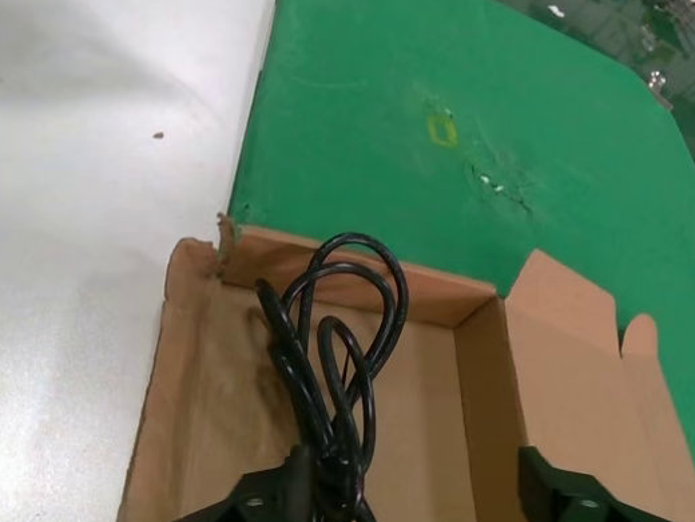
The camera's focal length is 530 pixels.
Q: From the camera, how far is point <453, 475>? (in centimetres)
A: around 32.4 cm
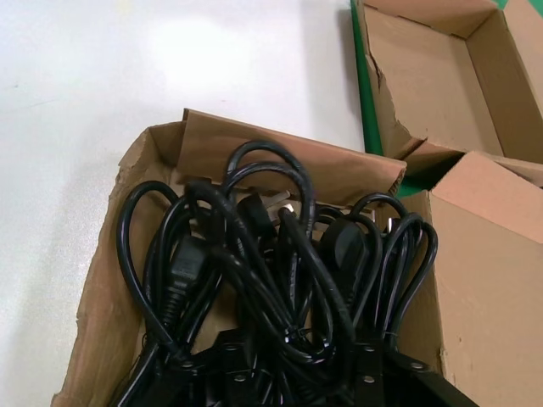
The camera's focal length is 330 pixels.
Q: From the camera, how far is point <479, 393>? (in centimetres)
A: around 22.5 cm
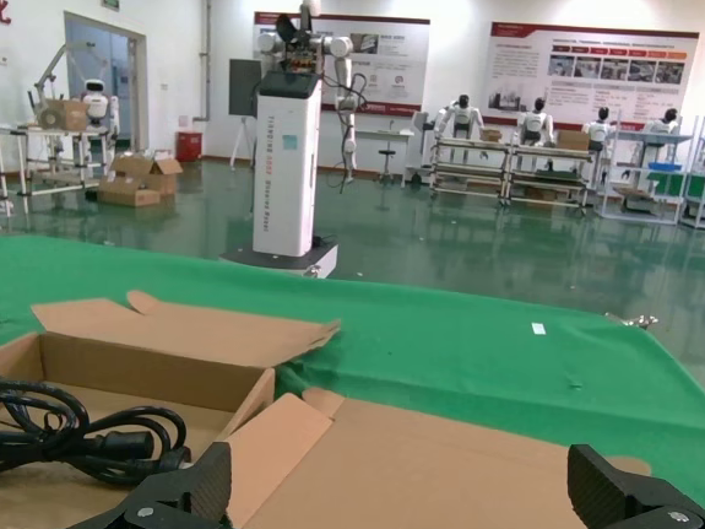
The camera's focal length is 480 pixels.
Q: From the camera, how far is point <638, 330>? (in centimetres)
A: around 68.0 cm
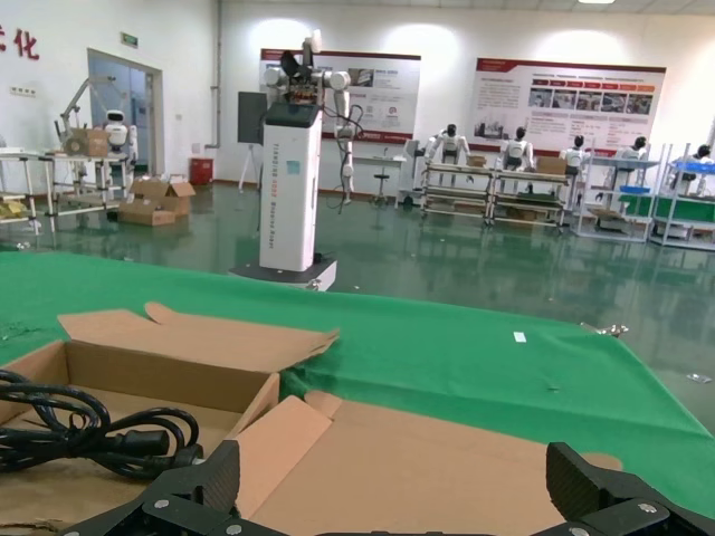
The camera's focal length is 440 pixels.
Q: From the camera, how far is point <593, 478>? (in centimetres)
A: around 12.0 cm
